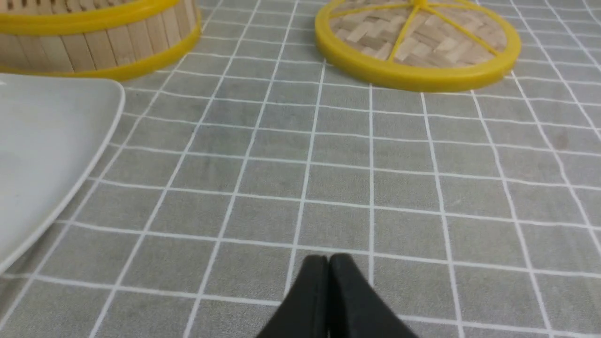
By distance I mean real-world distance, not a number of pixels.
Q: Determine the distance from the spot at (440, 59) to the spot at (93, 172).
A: 31.4 cm
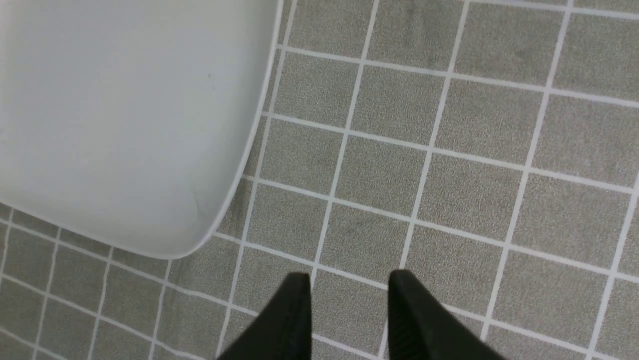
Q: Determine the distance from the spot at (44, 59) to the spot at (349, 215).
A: 25.0 cm
